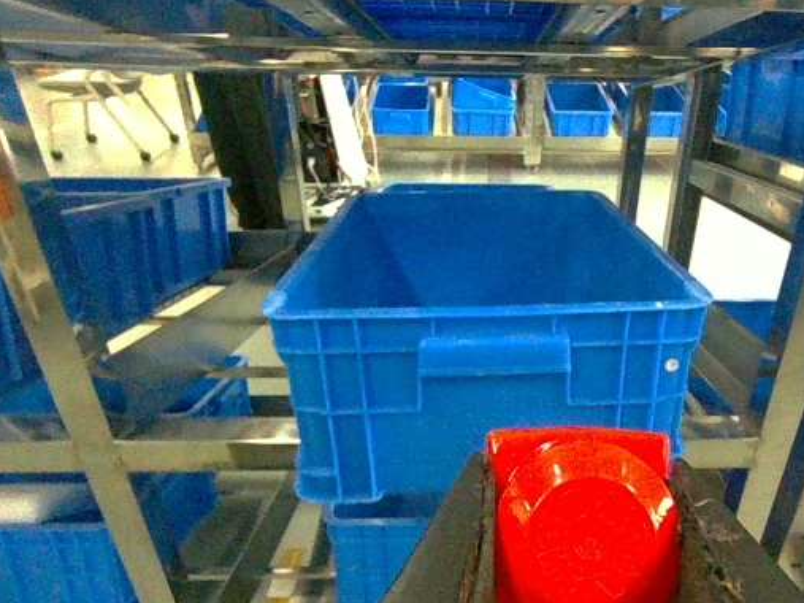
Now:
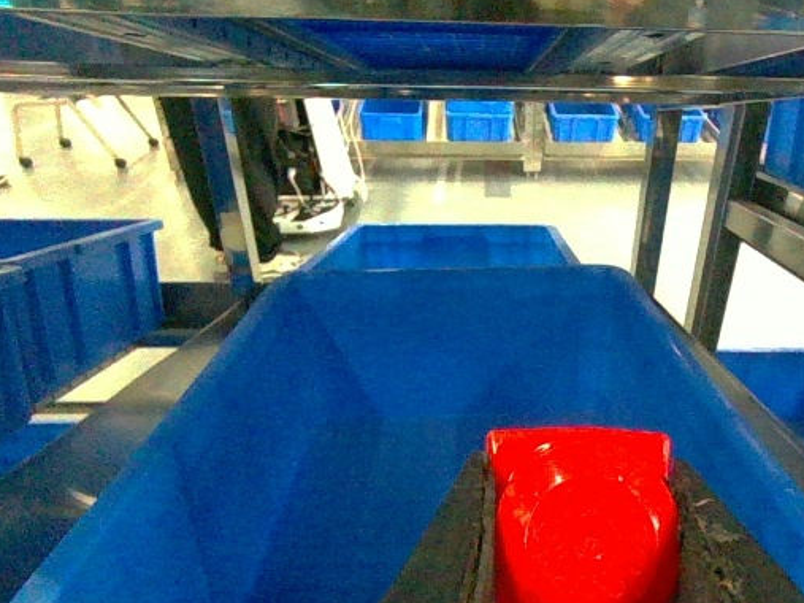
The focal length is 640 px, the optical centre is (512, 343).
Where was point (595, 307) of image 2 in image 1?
[582, 221]
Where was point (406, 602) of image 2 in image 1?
on the gripper
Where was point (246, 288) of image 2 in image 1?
[298, 237]
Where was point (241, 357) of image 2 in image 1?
[342, 230]
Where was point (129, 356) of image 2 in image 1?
[206, 286]
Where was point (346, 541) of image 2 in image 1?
hidden
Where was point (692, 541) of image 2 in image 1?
on the gripper
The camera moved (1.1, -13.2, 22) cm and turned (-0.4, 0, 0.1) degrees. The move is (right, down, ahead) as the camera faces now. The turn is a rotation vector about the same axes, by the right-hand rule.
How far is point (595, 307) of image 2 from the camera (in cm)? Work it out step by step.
In image 1: (582, 221)
Lens distortion: small
Corrected for the turn = (582, 221) rotated by (0.4, 0, -0.1) degrees = (582, 216)
Parallax in y = 216 − 307 = -91 px
Pixels from centre = 216 − 343 = -127 px
Depth = (focal length × move down − pixels from centre × move ahead) ÷ parallax = (640 × (-13.2) − (-127) × 22) ÷ (-91) = (-8448 − (-2794)) ÷ (-91) = -5654 ÷ (-91) = 62.1 cm
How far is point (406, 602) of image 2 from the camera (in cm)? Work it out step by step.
In image 1: it moves with the camera, so can't triangulate
Estimated depth ≈ 7.1 cm
